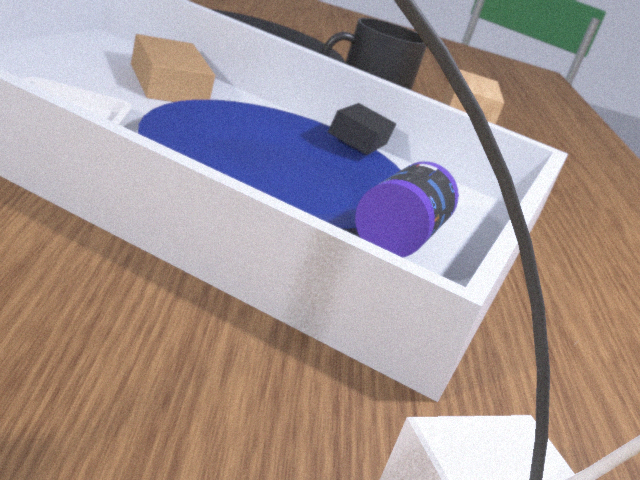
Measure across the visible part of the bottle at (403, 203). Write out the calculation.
Real size: about 5.4 cm
Edges: (382, 182), (433, 233)
Size in pixels = sqrt((433 - 382)^2 + (233 - 182)^2) = 72 px
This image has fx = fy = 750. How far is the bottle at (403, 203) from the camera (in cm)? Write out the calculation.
Depth = focal length * real size / size in pixels = 750 * 5.4 / 72 = 56.3 cm
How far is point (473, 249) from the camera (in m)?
0.689
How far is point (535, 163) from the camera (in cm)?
79.0
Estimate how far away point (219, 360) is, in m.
0.454
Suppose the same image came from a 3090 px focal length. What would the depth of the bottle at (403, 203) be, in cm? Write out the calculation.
Depth = focal length * real size / size in pixels = 3090 * 5.4 / 72 = 231.8 cm
